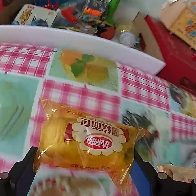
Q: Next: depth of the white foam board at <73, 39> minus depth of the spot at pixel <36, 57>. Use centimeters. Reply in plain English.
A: It's 3.8cm farther away.
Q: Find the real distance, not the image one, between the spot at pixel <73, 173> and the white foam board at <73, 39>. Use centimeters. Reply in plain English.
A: ~22.3cm
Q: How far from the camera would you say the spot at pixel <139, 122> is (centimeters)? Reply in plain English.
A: 22.0cm or so.
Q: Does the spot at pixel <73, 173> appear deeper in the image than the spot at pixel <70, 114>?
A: Yes
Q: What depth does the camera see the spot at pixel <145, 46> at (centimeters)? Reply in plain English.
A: It's about 37.9cm away.
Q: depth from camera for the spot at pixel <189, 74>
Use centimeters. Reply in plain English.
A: I'd estimate 36.3cm.
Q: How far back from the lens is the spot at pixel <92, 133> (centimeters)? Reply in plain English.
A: 9.7cm from the camera.
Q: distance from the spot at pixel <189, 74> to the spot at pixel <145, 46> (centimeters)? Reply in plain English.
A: It's about 16.6cm.
